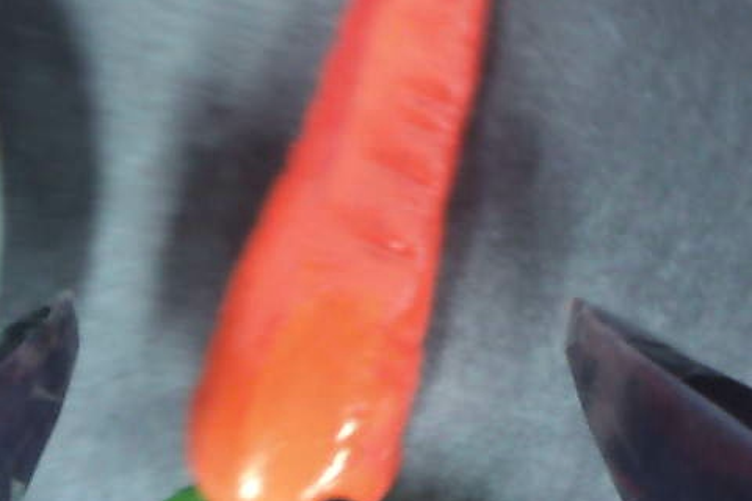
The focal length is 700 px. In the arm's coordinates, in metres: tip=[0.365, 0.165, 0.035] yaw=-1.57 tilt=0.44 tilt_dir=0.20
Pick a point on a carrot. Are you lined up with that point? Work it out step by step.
Carrot: pixel (353, 249)
Spot straight below the gripper: (325, 318)
Gap right in the image ≈ 0.006 m
Gap up in the image ≈ 0.013 m
Image right, in the arm's axes = (cos(yaw), sin(yaw)) = (cos(-1.57), sin(-1.57)) = (0.001, -1.000)
Image up, in the arm's axes = (-sin(yaw), cos(yaw)) = (1.000, 0.001)
Move = gap right × image right + gap up × image up = 0.006 × (0.001, -1.000) + 0.013 × (1.000, 0.001) = (0.013, -0.006) m
New position = tip + move = (0.365, 0.165) + (0.013, -0.006) = (0.378, 0.159) m
Distance to move = √(0.013² + (-0.006)²) = 0.014 m
Lined up (within 0.02 m)? 0.014 < 0.02, so yes
